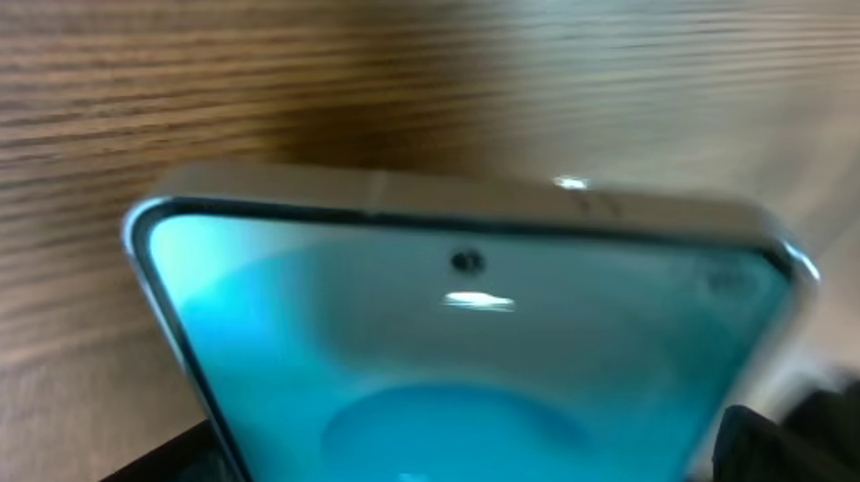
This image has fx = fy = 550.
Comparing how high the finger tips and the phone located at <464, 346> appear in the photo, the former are lower.
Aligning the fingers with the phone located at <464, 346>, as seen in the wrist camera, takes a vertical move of 3.2cm up.
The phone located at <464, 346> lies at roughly 6.6cm from the camera.
